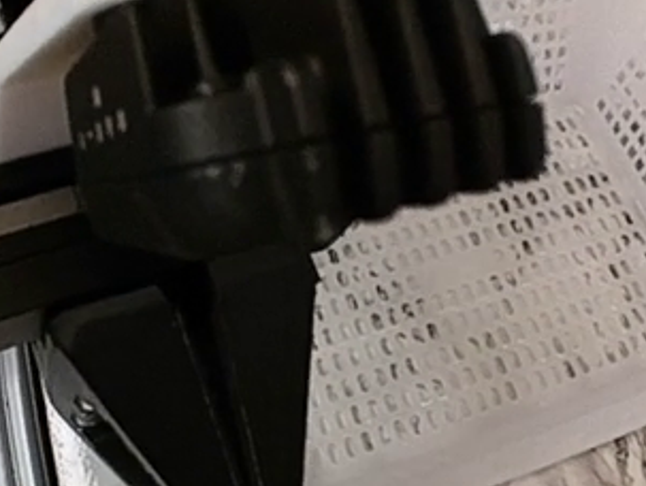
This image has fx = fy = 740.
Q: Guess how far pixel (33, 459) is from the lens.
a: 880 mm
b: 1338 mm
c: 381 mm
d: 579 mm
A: c
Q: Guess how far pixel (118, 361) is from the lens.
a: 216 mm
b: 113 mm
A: b
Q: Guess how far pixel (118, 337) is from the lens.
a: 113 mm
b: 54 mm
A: a
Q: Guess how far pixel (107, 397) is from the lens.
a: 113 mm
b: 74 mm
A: a
